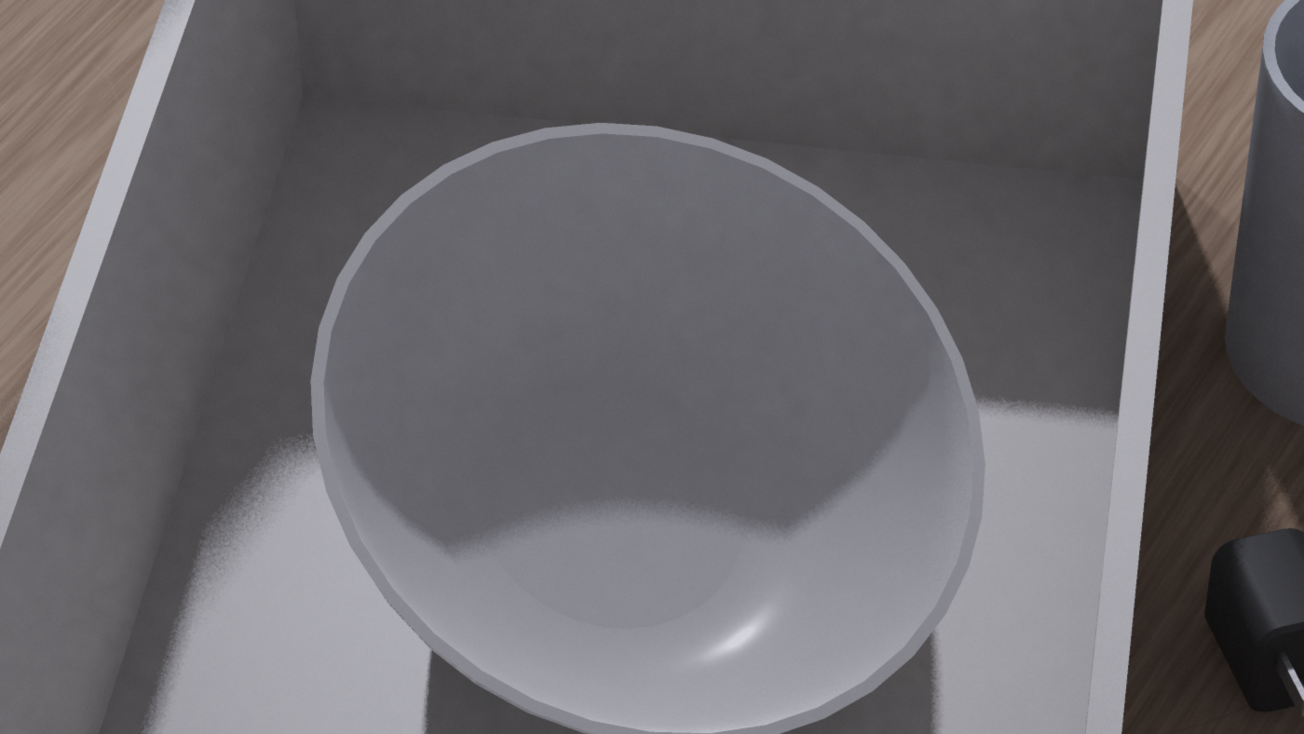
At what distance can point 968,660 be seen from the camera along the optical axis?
107.0 cm

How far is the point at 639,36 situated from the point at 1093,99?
0.13 m

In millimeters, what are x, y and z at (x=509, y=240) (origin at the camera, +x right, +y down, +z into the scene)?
(-34, -30, 1013)

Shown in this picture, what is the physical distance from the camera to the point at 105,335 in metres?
1.02

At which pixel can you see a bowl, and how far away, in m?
(647,433), 1.020 m

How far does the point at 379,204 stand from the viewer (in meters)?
1.19

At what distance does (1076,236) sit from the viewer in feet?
3.87

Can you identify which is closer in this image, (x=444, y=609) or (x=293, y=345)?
(x=444, y=609)

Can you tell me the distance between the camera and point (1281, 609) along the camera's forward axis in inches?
41.07

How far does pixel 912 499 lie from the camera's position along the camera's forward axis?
100.2cm

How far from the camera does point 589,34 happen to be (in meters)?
1.19

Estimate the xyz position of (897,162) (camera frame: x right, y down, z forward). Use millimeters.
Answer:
(70, -59, 1203)

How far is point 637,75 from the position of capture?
47.19 inches

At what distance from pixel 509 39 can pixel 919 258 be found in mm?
133

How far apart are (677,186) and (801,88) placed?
181 millimetres

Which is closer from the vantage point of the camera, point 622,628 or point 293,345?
point 622,628

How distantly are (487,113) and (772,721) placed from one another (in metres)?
0.32

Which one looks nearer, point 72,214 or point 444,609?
point 444,609
